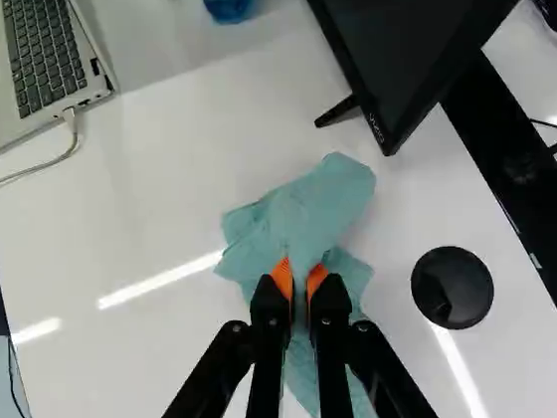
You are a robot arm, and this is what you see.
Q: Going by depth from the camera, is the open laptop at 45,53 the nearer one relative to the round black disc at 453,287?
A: no
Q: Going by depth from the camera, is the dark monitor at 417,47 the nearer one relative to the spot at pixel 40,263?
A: yes
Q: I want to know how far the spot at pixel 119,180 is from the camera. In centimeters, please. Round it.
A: The depth is 32 cm.
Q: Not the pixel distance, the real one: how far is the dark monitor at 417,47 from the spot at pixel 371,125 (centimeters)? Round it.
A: It's about 9 cm.
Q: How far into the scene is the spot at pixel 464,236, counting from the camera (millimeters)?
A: Roughly 253 mm from the viewpoint.
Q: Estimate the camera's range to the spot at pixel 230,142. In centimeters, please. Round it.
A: It's about 31 cm away.
